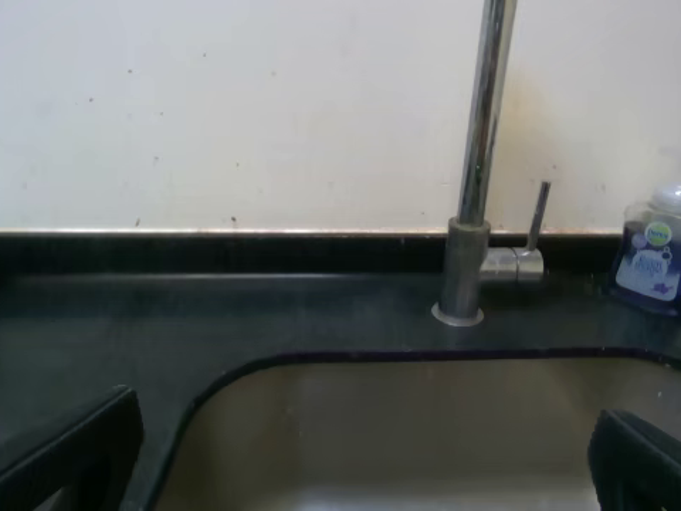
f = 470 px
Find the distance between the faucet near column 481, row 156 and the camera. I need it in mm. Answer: roughly 333 millimetres
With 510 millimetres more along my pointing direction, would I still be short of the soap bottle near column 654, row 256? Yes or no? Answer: no
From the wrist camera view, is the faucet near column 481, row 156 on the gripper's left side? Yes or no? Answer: no
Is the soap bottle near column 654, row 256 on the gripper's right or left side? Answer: right
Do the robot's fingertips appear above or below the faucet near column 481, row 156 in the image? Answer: below
